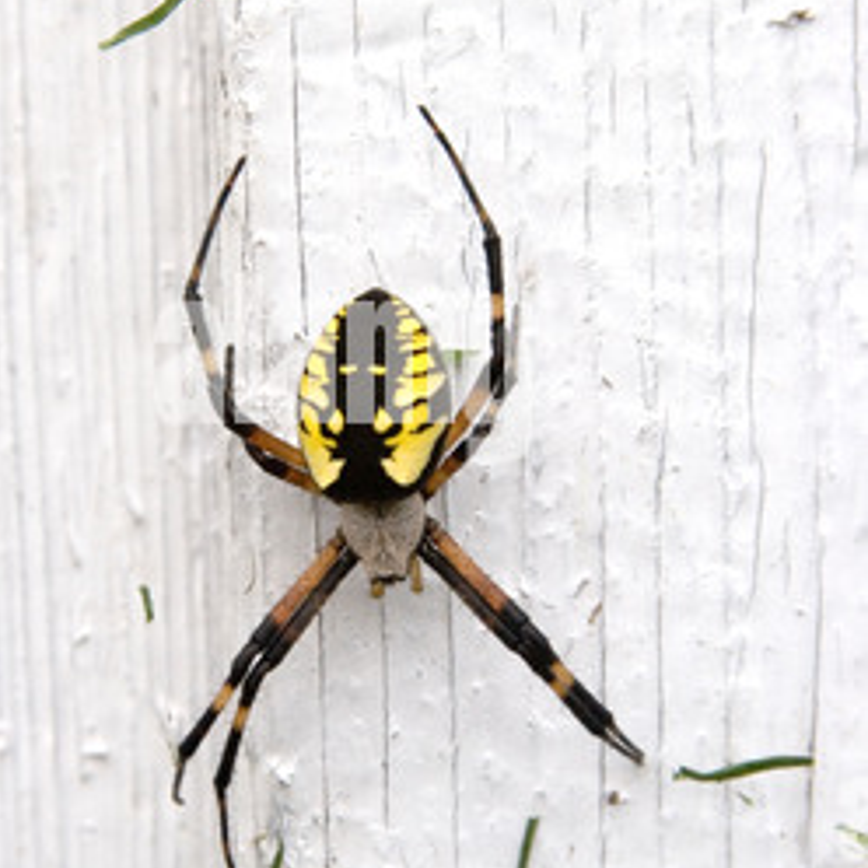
Tell me how far into the scene the spider @ x=376, y=484 sits, measured from the camera.
Answer: 15.3 cm.
Depth reading at the green grass blade @ x=743, y=768?
Answer: 15.3 cm.
Could you tell me how far apart the green grass blade @ x=743, y=768 and the spider @ x=376, y=484 really are?
Answer: 3.9 cm.
Can you tell how far pixel x=701, y=600 is from the camera?
Answer: 15.3 cm.
How far off is pixel x=50, y=113 from whoever took this picture?
Answer: 15.8 cm.
